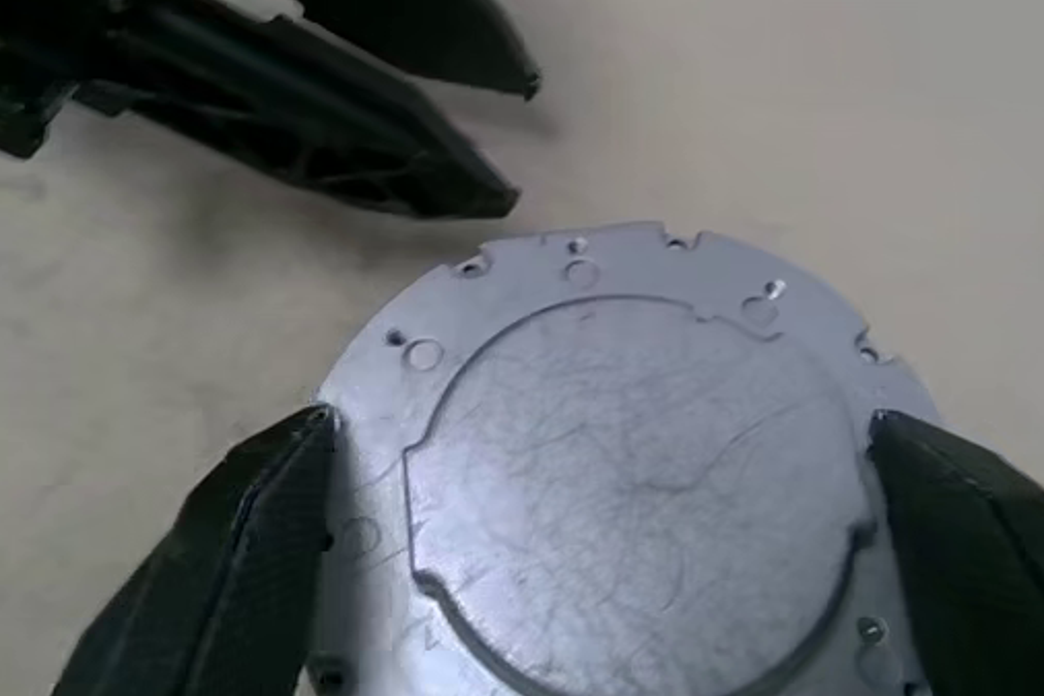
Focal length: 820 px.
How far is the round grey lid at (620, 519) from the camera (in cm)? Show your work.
True span ~ 6.5 cm
Edge pixels: (332, 517), (882, 521)
Span in pixels = sqrt((882 - 332)**2 + (521 - 517)**2) = 550 px
Distance = focal length * true span / span in pixels = 820 * 6.5 / 550 = 9.7 cm
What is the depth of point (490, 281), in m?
0.11
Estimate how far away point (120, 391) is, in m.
0.15
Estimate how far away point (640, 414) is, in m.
0.10
